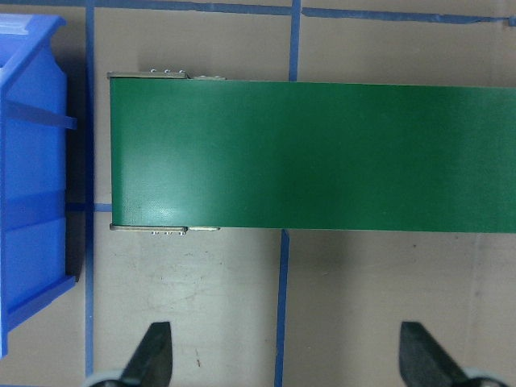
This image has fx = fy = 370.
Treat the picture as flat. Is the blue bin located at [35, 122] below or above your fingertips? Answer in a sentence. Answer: In the picture, the blue bin located at [35, 122] is above the fingertips.
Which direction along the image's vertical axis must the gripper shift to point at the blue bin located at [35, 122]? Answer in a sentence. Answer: To line up on the blue bin, the camera view shows the gripper should go up.
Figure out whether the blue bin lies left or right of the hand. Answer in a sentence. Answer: Horizontally, the blue bin is offset from the gripper to the left.
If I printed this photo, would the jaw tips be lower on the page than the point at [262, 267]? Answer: Yes.
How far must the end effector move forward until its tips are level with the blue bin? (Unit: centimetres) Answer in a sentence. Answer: Along the tool axis, the blue bin sits beyond the tool tip by 21.2 cm.
